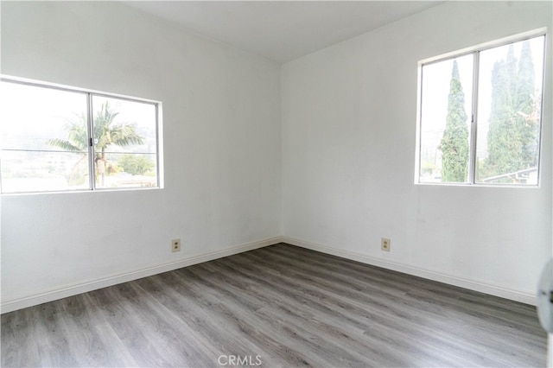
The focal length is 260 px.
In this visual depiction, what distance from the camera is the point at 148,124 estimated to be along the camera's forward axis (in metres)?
2.86

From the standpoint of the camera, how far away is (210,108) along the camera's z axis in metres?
3.24

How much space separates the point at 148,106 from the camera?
2.86 m

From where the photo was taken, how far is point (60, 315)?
6.59 feet

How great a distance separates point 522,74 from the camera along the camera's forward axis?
2.21 meters

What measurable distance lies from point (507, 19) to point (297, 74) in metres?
2.32

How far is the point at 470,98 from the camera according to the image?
8.13 ft

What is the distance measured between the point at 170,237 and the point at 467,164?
3166 millimetres

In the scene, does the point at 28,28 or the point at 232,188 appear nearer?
the point at 28,28

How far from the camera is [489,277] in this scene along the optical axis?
7.69ft

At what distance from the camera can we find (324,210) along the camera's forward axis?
3.61 meters

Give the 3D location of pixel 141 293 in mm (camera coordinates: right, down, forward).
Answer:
(-1236, 999, 2389)

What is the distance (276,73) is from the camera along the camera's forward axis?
4.00m

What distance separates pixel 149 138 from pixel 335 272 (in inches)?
99.5

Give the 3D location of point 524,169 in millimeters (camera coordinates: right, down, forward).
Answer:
(2101, -121, 2211)

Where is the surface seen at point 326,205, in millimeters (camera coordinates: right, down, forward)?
(682, 290, 3586)

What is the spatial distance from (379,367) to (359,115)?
2.57 meters

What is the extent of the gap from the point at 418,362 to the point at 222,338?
1.20 metres

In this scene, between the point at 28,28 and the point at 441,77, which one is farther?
the point at 441,77

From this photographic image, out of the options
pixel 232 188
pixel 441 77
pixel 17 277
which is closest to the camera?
pixel 17 277

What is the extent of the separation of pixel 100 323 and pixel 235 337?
1.02 meters

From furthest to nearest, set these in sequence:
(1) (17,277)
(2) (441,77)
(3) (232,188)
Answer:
(3) (232,188) > (2) (441,77) > (1) (17,277)

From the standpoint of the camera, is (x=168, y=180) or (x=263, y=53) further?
(x=263, y=53)
